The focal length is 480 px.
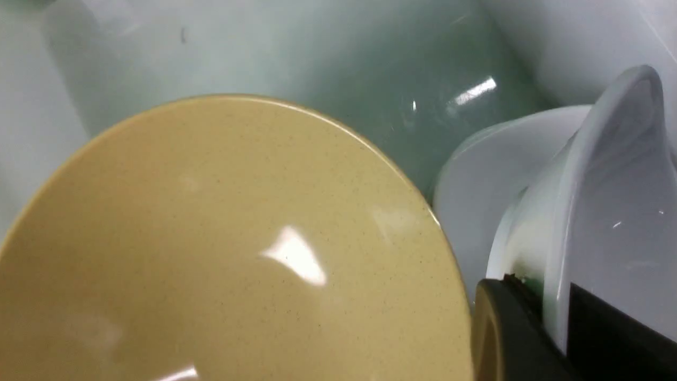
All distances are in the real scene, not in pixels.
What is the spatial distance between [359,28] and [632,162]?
0.251m

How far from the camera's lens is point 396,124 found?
1.251ft

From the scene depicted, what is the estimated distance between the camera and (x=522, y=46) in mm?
340

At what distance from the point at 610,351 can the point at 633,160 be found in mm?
137

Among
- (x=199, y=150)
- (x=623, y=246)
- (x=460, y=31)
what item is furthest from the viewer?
(x=460, y=31)

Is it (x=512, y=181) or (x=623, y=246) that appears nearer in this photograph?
(x=623, y=246)

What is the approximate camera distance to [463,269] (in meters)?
0.269

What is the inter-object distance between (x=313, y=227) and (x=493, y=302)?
0.171m

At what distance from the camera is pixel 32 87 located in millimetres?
439

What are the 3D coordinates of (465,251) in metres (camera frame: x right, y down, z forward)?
(0.072, 0.034, 0.271)

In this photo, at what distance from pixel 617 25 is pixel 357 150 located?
0.141 meters

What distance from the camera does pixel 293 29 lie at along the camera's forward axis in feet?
1.327

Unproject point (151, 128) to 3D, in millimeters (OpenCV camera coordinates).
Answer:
(-91, -30, 237)

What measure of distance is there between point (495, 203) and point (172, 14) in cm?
32.3

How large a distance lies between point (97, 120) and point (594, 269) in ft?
1.335

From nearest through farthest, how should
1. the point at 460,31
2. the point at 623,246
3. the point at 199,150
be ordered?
the point at 623,246
the point at 199,150
the point at 460,31

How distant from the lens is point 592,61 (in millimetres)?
269

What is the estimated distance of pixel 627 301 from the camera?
0.199 m

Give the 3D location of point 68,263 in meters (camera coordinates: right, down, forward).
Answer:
(-0.138, 0.037, 0.248)

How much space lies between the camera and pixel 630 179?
0.655ft

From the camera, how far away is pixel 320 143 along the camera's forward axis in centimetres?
22.8

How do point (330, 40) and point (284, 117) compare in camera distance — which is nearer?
point (284, 117)

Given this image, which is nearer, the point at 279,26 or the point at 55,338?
the point at 55,338
